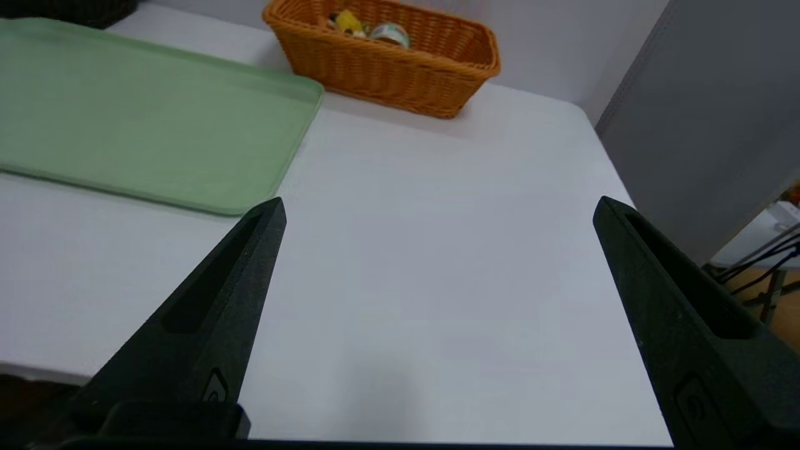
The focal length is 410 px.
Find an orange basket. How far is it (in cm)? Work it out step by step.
Location: (388, 69)
Endpoints: (264, 21), (490, 78)
Span in pixels = sqrt((490 - 264)^2 + (78 - 21)^2) = 233 px
Actual span ≈ 26.6 cm
Distance = focal length * actual span / span in pixels = 410 * 26.6 / 233 = 46.8 cm
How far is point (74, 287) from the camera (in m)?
0.269
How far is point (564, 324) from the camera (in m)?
0.333
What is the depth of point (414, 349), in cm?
28.9
